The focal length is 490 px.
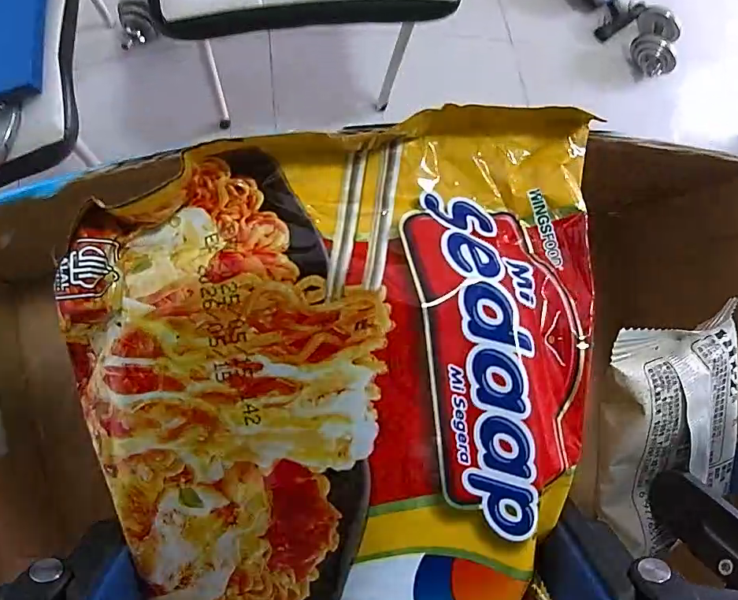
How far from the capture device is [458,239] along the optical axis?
8.9cm

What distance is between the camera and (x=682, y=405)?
0.11 metres

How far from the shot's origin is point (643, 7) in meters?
1.06

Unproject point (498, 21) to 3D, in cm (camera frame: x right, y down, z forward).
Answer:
(32.6, -69.6, 103.3)

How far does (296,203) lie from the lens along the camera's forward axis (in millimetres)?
88

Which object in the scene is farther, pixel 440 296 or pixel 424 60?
pixel 424 60

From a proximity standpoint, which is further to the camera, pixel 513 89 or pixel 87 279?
pixel 513 89

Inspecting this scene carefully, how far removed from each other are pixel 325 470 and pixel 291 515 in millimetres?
10

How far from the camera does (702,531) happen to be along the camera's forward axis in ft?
0.33

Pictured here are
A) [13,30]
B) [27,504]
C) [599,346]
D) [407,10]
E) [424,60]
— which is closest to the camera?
[27,504]

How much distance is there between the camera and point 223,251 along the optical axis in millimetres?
84

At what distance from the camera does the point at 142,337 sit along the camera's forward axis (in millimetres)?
78

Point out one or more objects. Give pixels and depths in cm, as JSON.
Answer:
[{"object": "white packet", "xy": [673, 400], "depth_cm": 11.2}]

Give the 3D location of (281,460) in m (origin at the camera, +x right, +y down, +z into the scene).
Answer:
(-0.015, 0.027, 0.079)

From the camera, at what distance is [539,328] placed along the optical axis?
87mm

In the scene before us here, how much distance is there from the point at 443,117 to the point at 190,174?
53mm

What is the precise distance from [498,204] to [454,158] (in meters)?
0.01

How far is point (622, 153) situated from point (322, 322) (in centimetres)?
11.8
